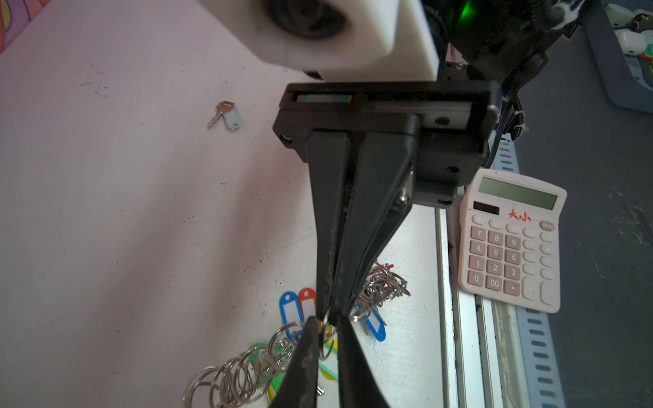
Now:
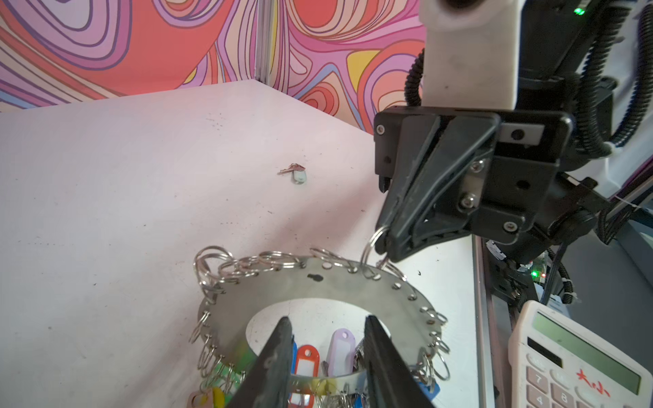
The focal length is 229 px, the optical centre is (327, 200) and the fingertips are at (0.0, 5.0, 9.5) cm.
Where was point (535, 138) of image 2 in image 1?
[461, 123]
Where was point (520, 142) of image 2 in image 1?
[447, 127]
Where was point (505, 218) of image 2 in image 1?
[440, 196]
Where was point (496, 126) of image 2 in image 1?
[411, 149]
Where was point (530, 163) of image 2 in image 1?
[456, 155]
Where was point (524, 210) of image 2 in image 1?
[456, 184]
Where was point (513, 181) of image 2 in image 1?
[443, 166]
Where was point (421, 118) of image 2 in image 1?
[327, 139]
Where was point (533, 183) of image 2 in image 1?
[462, 167]
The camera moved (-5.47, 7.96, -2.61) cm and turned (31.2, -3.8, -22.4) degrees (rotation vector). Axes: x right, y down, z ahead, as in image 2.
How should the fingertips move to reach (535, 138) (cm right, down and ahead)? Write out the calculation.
Same point in image 1: (461, 123)
Lens distortion: small
With the camera's turn undone = (461, 123) rotated by (-31.2, 3.8, 22.4) degrees = (482, 313)
Parallax in y = 313 - 138 = 175 px
Pixels from centre = 313 - 200 = 113 px
Depth = (focal length * move down - pixels from centre * move ahead) / parallax = (229 * 7.96 - 113 * (-2.61)) / 175 = (1822.84 - (-294.93)) / 175 = 2117.77 / 175 = 12.1 cm
Right of the camera ~ 11.0 cm
Down from the camera ~ -3.1 cm
From the fingertips = (right, down, depth) - fingertips = (11.0, -3.1, 12.1) - (0.0, 5.0, 9.5) = (11.0, -8.1, 2.6) cm
If I closed now, would that point be between the fingertips? no
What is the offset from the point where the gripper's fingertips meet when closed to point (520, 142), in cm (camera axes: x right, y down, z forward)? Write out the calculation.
Same point in image 1: (447, 127)
Lens distortion: small
With the camera's turn undone = (447, 127) rotated by (-31.2, 3.8, 22.4) degrees = (467, 311)
Parallax in y = 311 - 142 = 169 px
Pixels from centre = 311 - 200 = 111 px
Depth = (focal length * move down - pixels from centre * move ahead) / parallax = (229 * 7.96 - 111 * (-2.61)) / 169 = (1822.84 - (-289.71)) / 169 = 2112.55 / 169 = 12.5 cm
Right of the camera ~ 10.5 cm
Down from the camera ~ -3.0 cm
From the fingertips = (right, down, depth) - fingertips = (10.5, -3.0, 12.5) - (0.0, 5.0, 9.5) = (10.5, -8.0, 3.0) cm
If I closed now, would that point be between the fingertips? no
